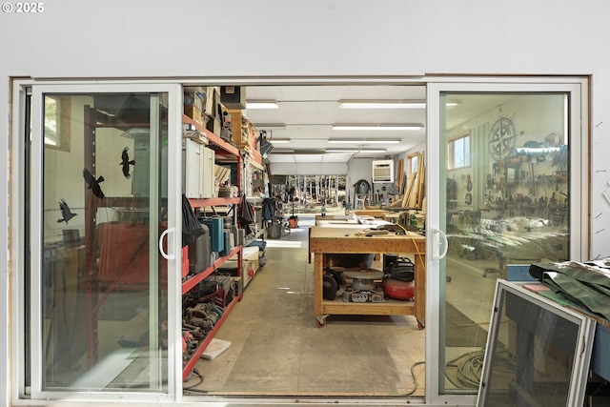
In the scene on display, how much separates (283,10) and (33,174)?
1792 mm

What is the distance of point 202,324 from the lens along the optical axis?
3.03m

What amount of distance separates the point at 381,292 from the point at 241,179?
7.15 ft

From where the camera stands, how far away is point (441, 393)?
2.04m

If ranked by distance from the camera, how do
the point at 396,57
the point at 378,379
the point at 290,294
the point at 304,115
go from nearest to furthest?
the point at 396,57
the point at 378,379
the point at 290,294
the point at 304,115

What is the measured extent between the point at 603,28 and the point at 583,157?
75cm

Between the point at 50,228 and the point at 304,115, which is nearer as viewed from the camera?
the point at 50,228

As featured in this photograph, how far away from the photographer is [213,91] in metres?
3.03

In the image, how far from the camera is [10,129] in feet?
6.59

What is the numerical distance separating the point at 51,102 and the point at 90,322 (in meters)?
1.39

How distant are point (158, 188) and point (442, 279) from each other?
1834 mm

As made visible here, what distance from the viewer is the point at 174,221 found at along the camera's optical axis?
201cm

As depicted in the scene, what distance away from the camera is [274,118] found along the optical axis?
695cm

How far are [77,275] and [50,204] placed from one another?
0.47 meters

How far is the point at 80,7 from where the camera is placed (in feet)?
6.49

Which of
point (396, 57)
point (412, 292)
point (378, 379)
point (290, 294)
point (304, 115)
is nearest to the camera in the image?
point (396, 57)

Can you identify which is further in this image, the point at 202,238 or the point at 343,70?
the point at 202,238

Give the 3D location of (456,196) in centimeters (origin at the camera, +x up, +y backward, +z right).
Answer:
(4, -203, 93)

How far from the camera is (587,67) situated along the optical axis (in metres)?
1.94

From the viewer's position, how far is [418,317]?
3.28m

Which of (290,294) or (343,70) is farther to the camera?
(290,294)

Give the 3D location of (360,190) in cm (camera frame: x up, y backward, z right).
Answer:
(49, -1207, 203)

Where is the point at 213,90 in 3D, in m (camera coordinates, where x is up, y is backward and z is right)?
(1.02, -2.99, -0.83)
